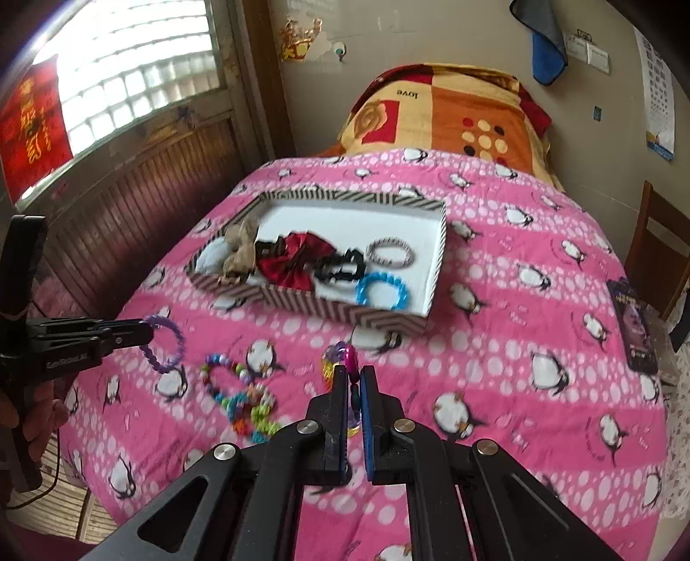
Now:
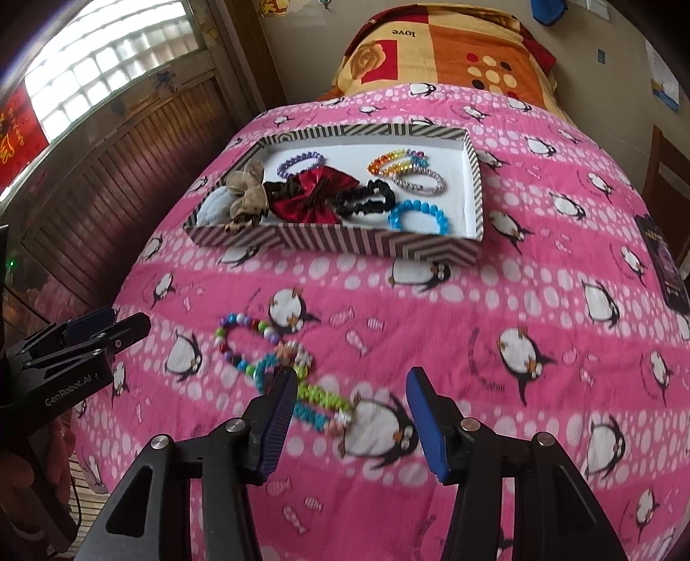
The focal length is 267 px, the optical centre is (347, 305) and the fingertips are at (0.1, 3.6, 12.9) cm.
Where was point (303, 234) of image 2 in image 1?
[281, 296]
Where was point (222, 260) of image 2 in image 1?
[214, 304]
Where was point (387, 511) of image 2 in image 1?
[320, 531]
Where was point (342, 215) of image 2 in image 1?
[318, 278]
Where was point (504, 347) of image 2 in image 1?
[438, 409]
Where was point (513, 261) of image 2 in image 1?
[463, 332]
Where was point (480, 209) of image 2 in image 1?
[434, 286]
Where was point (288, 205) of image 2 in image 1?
[273, 265]
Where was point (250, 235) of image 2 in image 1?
[239, 289]
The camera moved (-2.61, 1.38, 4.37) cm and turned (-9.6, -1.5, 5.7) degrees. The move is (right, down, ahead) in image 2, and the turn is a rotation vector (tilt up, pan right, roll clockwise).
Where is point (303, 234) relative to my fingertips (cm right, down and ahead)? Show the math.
Match in image 1: (281, 296)
Lens distortion: too large to triangulate
Depth by eye ≈ 22.9 cm
Right of the camera ≈ -3.9 cm
Down from the camera ≈ -6.3 cm
From the fingertips = (right, down, depth) - fingertips = (-3.9, -6.3, 22.9) - (0.1, 3.6, 12.9) = (-4.0, -9.9, 10.0) cm
If I closed now, would that point be between the fingertips? no
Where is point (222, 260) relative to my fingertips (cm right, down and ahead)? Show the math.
Match in image 1: (214, 304)
Lens distortion: too large to triangulate
Depth by eye ≈ 27.5 cm
Right of the camera ≈ -14.1 cm
Down from the camera ≈ -5.2 cm
From the fingertips = (right, down, depth) - fingertips = (-14.1, -5.2, 27.5) - (0.1, 3.6, 12.9) = (-14.2, -8.8, 14.6) cm
If I closed now, would that point be between the fingertips? no
